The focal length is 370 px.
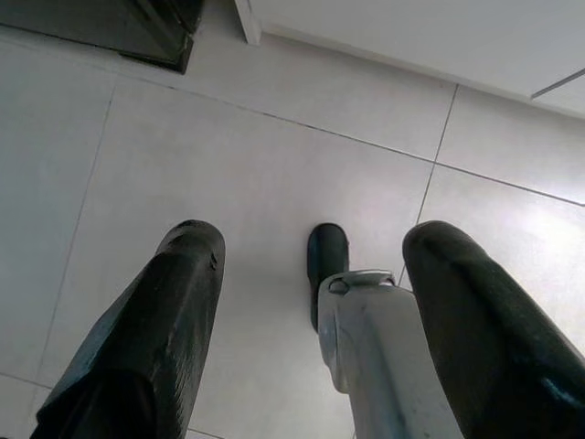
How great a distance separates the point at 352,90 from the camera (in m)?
0.633

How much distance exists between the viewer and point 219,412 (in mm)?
647

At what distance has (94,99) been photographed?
64.0cm

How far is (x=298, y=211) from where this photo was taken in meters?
0.640

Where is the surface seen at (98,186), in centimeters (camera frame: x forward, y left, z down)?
(64.5, 34.2, -5.7)

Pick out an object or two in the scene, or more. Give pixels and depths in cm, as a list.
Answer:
- tiled floor (275, 155): 63.7 cm

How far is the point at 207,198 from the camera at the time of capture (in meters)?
0.641

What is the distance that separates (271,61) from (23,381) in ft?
2.300

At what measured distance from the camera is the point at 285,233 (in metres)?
0.641

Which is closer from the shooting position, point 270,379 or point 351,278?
point 351,278

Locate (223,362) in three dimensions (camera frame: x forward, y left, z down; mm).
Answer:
(643, 124, 248)

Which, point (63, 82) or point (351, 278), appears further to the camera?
point (63, 82)

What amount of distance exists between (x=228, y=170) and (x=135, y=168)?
162mm

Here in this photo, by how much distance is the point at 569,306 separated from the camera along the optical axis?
63.8cm

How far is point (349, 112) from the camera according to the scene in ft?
2.080

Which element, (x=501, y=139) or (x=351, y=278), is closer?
(x=351, y=278)

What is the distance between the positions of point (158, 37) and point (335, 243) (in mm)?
425

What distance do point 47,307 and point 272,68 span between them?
57.5 cm
